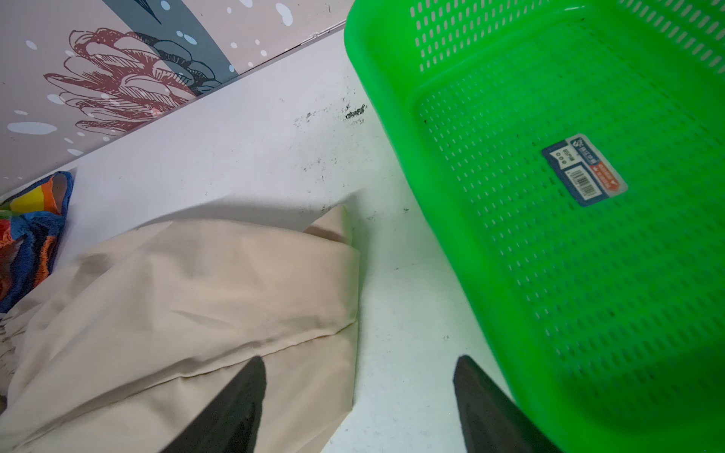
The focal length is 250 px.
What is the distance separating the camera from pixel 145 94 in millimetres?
423

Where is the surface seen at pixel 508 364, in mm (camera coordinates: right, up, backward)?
(59, -53, -101)

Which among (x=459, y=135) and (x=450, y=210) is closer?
(x=450, y=210)

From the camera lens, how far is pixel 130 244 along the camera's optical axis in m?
0.301

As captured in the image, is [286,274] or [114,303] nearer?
[286,274]

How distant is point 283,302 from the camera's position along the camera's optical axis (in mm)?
216

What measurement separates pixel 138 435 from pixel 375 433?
198 millimetres

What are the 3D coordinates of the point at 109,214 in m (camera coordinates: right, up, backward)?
(-0.370, 0.012, -0.373)

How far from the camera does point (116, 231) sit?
13.97 inches

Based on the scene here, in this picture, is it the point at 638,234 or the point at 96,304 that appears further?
the point at 96,304

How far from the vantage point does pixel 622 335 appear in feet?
0.543

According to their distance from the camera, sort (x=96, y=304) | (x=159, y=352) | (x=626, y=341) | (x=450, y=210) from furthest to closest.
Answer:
1. (x=96, y=304)
2. (x=159, y=352)
3. (x=626, y=341)
4. (x=450, y=210)

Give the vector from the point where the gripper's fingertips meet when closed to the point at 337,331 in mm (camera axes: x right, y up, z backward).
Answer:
(-18, -31, -110)

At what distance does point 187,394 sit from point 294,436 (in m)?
0.100

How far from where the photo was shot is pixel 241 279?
225mm

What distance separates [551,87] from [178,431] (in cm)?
42.4

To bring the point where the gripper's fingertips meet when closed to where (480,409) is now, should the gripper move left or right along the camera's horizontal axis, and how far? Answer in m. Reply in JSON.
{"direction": "right", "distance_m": 0.036}

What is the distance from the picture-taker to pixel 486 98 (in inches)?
9.71

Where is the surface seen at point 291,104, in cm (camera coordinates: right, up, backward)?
(-9.1, 14.6, -33.4)

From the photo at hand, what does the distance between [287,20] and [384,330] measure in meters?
0.415

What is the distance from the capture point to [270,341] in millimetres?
211

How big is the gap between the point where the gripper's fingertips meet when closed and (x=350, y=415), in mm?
140

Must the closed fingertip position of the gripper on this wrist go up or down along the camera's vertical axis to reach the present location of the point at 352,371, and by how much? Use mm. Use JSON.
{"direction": "down", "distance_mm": 62}

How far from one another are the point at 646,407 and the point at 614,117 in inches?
7.72

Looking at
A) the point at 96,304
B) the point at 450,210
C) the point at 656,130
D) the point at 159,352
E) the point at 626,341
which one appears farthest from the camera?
the point at 96,304

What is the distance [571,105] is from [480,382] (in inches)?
9.79

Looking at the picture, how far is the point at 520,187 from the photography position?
0.694 feet
